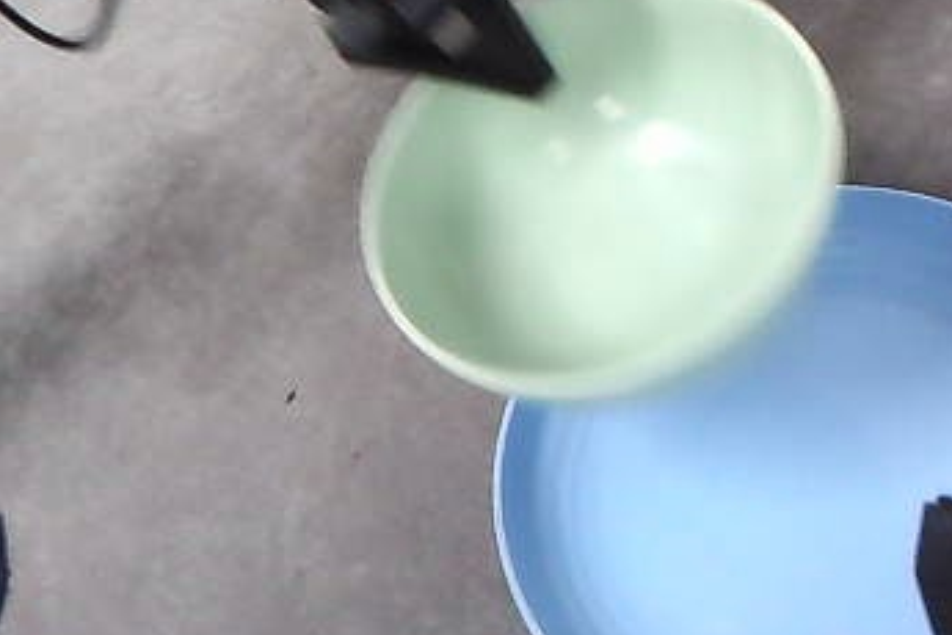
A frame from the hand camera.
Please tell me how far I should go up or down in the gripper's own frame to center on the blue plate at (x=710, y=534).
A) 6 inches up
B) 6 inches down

B)

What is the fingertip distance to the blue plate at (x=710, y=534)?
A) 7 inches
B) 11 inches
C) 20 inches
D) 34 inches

B)

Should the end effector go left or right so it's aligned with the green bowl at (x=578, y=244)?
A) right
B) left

A)

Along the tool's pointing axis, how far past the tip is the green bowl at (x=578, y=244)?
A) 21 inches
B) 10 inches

B)

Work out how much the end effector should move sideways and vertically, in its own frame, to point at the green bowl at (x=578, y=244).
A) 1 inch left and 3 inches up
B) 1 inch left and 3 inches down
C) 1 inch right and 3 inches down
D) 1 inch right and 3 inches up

C)

